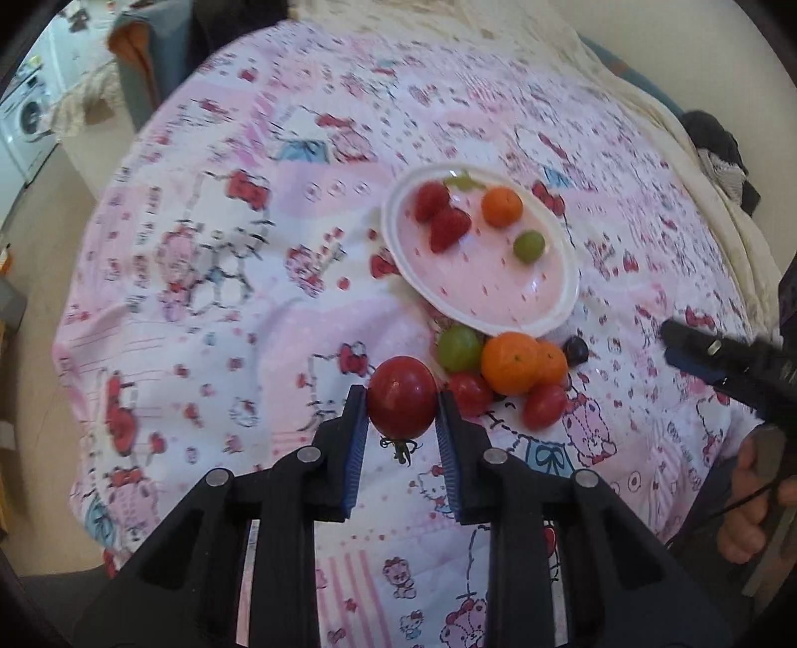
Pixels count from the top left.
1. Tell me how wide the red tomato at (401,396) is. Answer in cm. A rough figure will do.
3 centimetres.
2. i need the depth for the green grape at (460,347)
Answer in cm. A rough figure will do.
21 centimetres.
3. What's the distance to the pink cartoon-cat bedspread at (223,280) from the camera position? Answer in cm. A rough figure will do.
21 centimetres.
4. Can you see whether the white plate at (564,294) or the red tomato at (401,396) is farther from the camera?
The white plate.
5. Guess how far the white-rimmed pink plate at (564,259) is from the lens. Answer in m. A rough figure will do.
0.28 metres.
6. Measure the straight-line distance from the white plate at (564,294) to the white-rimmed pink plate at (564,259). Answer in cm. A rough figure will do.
5 centimetres.
